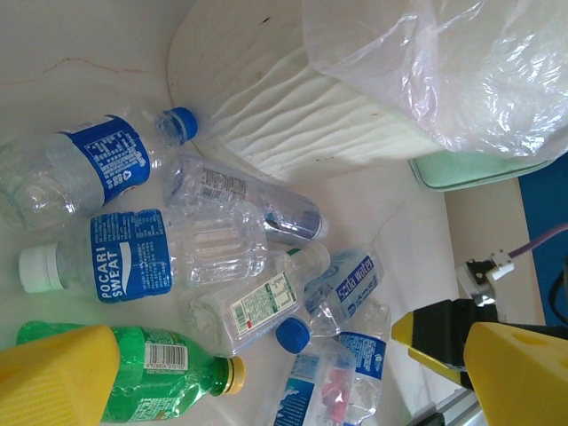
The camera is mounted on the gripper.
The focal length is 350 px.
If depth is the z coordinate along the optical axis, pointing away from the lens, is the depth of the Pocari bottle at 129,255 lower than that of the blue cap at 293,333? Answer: yes
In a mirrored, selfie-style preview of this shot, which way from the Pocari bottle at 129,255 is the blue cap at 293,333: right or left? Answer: left
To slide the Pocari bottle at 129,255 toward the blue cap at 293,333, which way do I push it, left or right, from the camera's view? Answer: right
